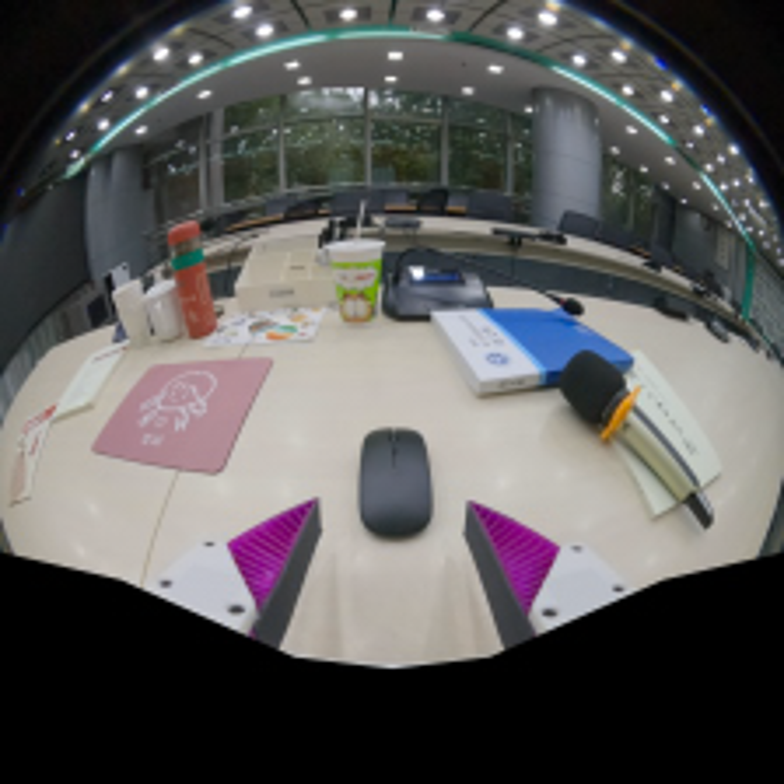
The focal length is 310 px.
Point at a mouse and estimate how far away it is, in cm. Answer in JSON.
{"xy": [397, 495], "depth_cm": 22.2}
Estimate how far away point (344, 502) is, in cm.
24.1
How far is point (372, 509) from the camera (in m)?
0.215
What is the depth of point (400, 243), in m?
1.471
